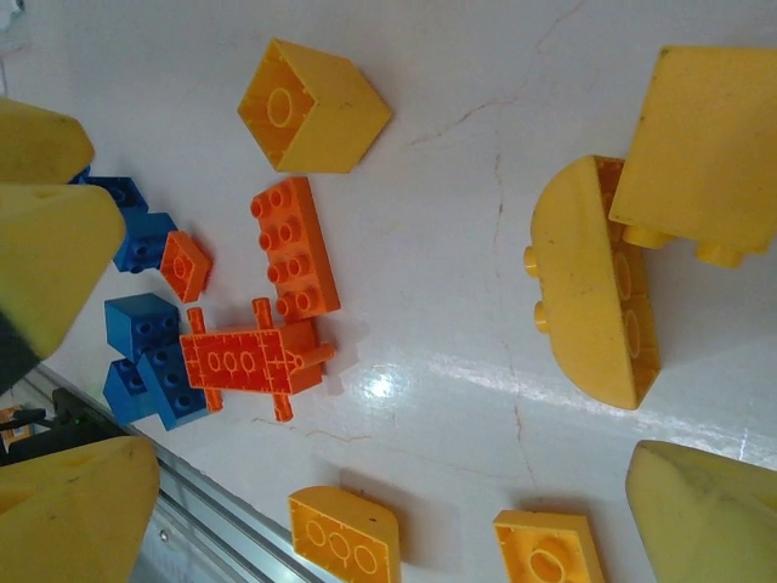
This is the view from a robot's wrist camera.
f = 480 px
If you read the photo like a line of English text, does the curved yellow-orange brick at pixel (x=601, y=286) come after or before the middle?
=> after
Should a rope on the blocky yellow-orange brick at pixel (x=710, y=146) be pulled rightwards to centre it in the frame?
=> no
